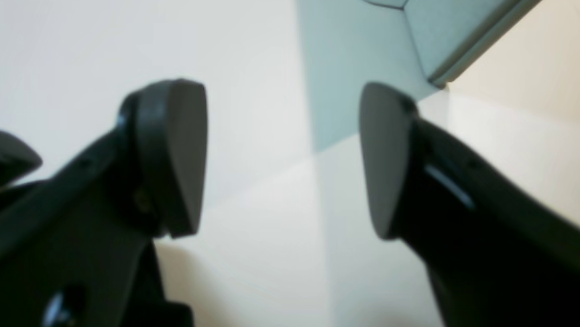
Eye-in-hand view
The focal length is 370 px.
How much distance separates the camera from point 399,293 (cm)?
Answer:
25.9
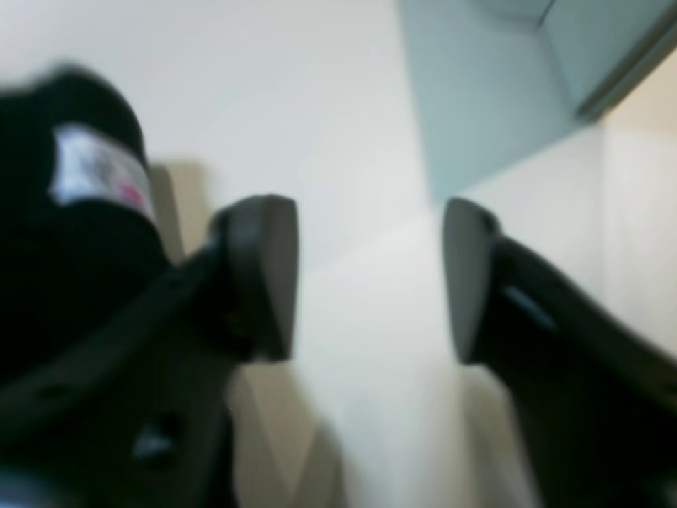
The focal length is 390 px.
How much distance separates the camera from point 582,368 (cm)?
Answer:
6.2
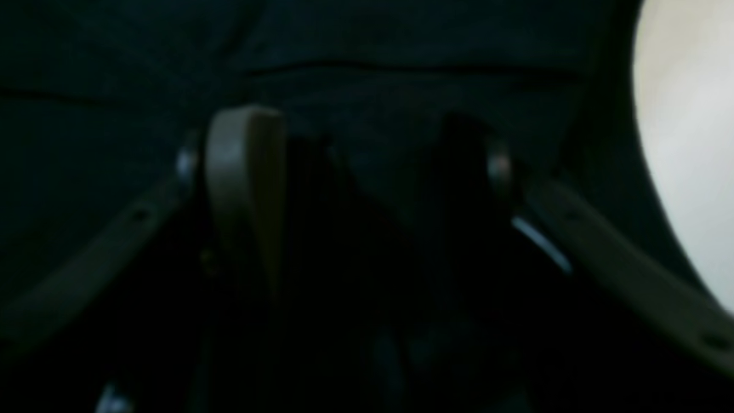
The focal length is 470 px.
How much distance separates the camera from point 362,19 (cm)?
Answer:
13.0
